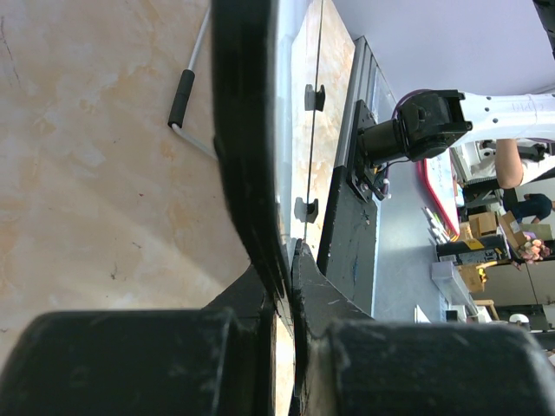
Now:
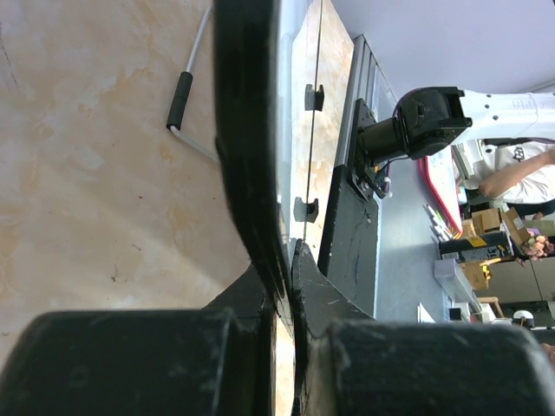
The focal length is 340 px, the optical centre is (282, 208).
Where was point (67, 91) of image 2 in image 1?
[69, 87]
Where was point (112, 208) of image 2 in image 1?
[112, 205]
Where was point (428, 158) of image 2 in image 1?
[427, 160]
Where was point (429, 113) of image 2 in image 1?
[430, 117]
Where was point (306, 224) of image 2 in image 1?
[306, 224]
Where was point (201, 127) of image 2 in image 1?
[202, 126]
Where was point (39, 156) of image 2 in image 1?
[40, 152]
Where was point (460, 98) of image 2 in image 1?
[461, 101]
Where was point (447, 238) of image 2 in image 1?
[444, 241]
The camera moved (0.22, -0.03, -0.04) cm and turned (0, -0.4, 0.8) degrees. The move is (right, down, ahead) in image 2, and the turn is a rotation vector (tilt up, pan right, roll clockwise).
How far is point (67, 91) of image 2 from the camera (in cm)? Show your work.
In image 1: (69, 87)
Lens distortion: small
With the camera's turn undone = (69, 87) rotated by (0, 0.4, -0.8) degrees = (71, 90)
Disparity in x = 71 - 67 = 4 px, too small to triangulate
Estimated depth: about 19.3 cm
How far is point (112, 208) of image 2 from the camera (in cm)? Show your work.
In image 1: (112, 205)
Lens distortion: small
With the camera's turn undone = (112, 205) rotated by (0, 0.4, -0.8) degrees = (115, 207)
Disparity in x = 115 - 112 = 3 px, too small to triangulate
Estimated depth: about 20.1 cm
